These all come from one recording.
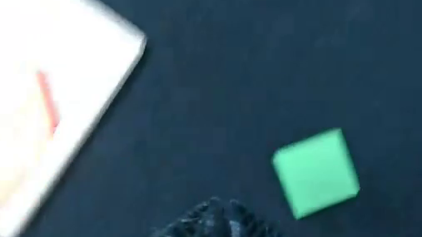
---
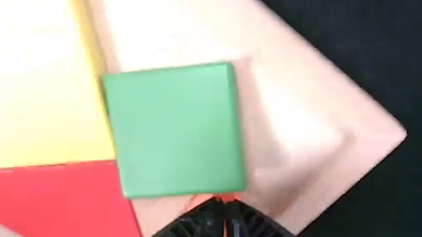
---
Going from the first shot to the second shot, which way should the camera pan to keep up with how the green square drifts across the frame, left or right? left
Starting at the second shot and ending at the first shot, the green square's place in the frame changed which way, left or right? right
